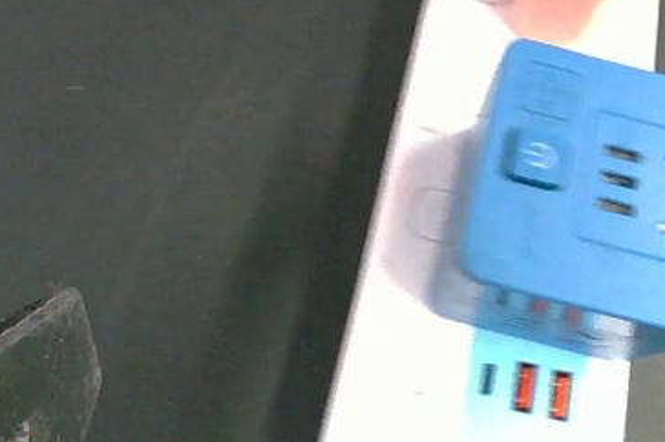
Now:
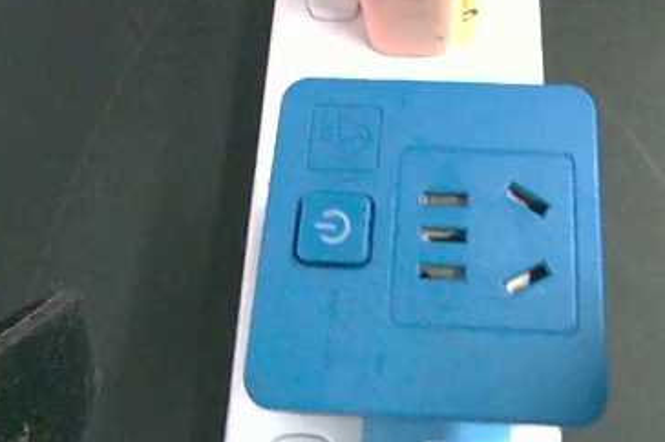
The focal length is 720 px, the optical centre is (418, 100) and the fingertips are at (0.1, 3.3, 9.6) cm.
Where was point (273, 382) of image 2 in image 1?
[482, 261]
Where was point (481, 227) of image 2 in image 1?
[646, 180]
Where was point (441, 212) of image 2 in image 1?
[617, 163]
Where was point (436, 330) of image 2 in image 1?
[608, 248]
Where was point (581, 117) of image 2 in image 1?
out of view
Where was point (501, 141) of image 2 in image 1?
out of view
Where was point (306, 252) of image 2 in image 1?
[515, 170]
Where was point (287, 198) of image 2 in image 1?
[500, 126]
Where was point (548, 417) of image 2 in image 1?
out of view
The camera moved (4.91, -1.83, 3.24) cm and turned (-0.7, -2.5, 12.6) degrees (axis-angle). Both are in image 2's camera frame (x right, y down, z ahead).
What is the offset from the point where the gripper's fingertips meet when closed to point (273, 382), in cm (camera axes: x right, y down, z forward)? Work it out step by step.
Match in image 1: (482, 261)
Lens distortion: small
Corrected for the turn = (482, 261) rotated by (0.7, 2.5, -12.6) degrees = (546, 231)
Disparity in x = 546 - 273 = 273 px
Pixels from centre = 546 - 418 = 128 px
Depth = (focal length * move right - pixels from centre * move ahead) / disparity = (720 * 4.91 - 128 * 3.24) / 273 = (3535.2 - 414.72) / 273 = 3120.48 / 273 = 11.4 cm
Right of the camera = (x - centre x) * depth / focal length = (273 - 418) * 11.4 / 720 = -2.3 cm
Down from the camera = (y - centre y) * depth / focal length = (382 - 100) * 11.4 / 720 = 4.5 cm
From the fingertips = (right, down, depth) - fingertips = (-2.3, 4.5, 11.4) - (0.1, 3.3, 9.6) = (-2.4, 1.2, 1.8) cm
Would the fingertips close on that exact spot? no
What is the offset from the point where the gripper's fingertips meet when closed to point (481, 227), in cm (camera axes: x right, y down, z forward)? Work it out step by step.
Match in image 1: (646, 180)
Lens distortion: small
Corrected for the turn = (646, 180) rotated by (0.7, 2.5, -12.6) degrees = (692, 116)
Disparity in x = 692 - 481 = 211 px
Pixels from centre = 692 - 418 = 274 px
Depth = (focal length * move right - pixels from centre * move ahead) / disparity = (720 * 4.91 - 274 * 3.24) / 211 = (3535.2 - 887.76) / 211 = 2647.44 / 211 = 12.5 cm
Right of the camera = (x - centre x) * depth / focal length = (481 - 418) * 12.5 / 720 = 1.1 cm
Down from the camera = (y - centre y) * depth / focal length = (227 - 100) * 12.5 / 720 = 2.2 cm
From the fingertips = (right, down, depth) - fingertips = (1.1, 2.2, 12.5) - (0.1, 3.3, 9.6) = (1.0, -1.1, 2.9) cm
Would the fingertips close on that exact spot? no
